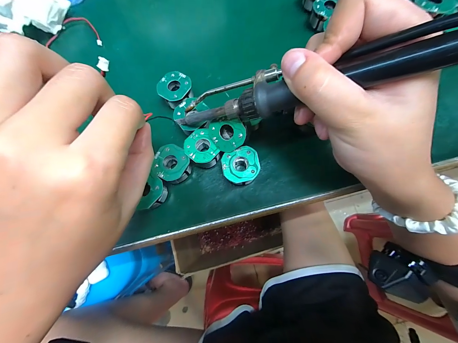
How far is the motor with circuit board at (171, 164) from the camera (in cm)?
17.8
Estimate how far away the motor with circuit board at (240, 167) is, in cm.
17.2
